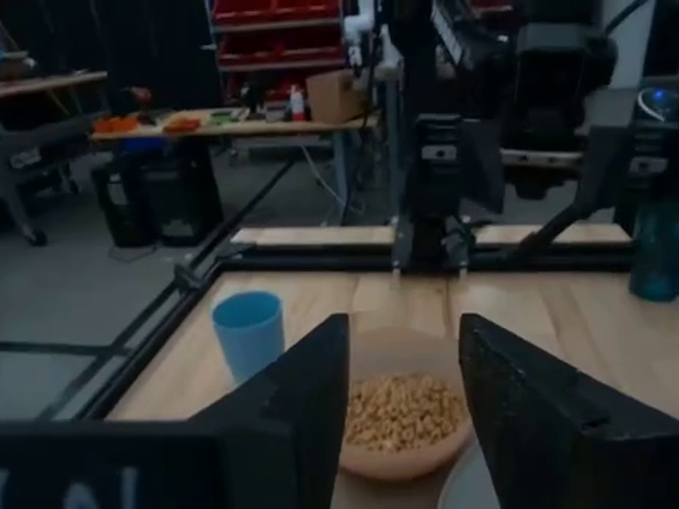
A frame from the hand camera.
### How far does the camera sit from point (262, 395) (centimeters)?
6.8 centimeters

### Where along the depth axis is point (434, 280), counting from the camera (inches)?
28.8 inches

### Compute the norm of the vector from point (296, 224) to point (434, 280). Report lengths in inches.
99.2 inches

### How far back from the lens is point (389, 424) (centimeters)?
41.0 centimeters

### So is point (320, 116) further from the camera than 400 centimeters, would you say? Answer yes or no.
no

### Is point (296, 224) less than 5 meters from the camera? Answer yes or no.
yes

